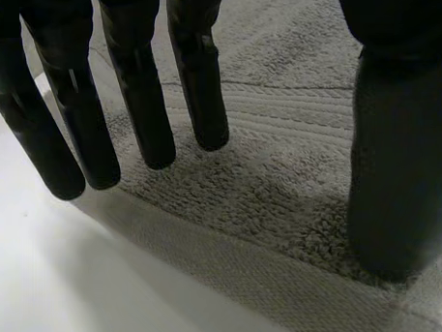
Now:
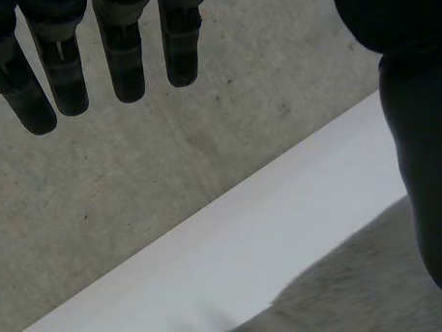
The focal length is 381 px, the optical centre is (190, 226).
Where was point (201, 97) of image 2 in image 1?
out of view
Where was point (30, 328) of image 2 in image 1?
out of view
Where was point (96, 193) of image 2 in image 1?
out of view
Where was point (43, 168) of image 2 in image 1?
out of view
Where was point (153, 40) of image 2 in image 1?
out of view
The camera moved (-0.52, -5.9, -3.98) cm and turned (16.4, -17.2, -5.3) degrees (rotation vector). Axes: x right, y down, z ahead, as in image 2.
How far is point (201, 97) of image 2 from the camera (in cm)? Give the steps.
Match in image 1: out of view, so can't triangulate
Depth by eye ≈ 67.1 cm
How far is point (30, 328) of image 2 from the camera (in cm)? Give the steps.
Match in image 1: out of view, so can't triangulate
Depth by eye ≈ 60.2 cm
